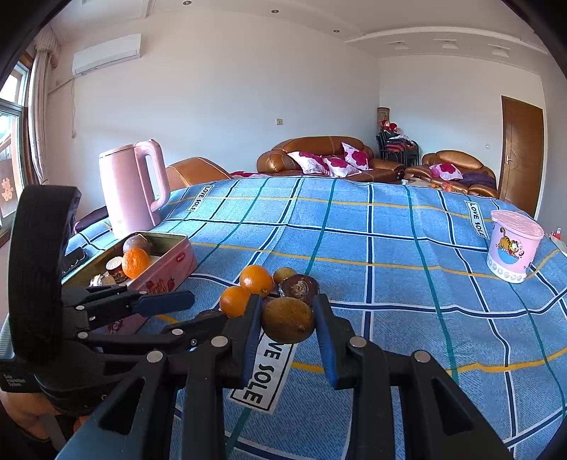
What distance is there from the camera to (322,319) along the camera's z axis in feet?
0.320

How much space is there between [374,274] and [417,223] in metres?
0.164

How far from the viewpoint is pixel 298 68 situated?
2.355m

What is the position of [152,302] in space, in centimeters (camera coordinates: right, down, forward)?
(-10.9, 4.8, 14.9)

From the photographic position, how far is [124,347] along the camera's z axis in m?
0.082

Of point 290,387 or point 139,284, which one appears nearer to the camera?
point 290,387

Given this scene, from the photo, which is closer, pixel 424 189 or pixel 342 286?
pixel 342 286

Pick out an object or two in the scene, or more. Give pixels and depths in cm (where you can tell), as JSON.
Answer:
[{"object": "pink cartoon cup", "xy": [514, 248]}, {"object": "brown kiwi", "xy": [288, 319], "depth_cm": 10.5}, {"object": "pink kettle", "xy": [131, 188], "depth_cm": 38.7}]

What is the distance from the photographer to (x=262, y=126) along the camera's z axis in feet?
8.020

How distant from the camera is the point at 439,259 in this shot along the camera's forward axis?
0.253 m

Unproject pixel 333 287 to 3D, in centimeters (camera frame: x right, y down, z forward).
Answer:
(5.3, 5.0, 23.8)

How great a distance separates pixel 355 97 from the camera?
122.21 inches

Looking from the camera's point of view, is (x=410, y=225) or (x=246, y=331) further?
(x=410, y=225)

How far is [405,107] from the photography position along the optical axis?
310.2 centimetres

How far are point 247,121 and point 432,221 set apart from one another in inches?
100.80

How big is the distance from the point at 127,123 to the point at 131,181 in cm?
202.8

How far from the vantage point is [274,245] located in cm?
32.5

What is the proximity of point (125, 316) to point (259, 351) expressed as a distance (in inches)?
4.63
